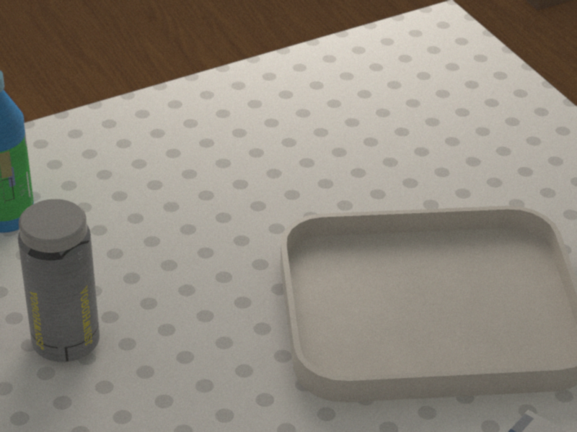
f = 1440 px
**How far does the jar seen at (58, 280) lie from the point of view of this shot?**
124 centimetres

**How much more distant from the viewpoint is pixel (505, 86) than pixel (338, 358)?**
34 centimetres

**please estimate depth for pixel (526, 19)**
296 centimetres

**What depth would a depth sensor at the camera report for pixel (556, 159)?**
156 centimetres

**Find the distance between pixel (511, 57) and the camera.**
171 centimetres

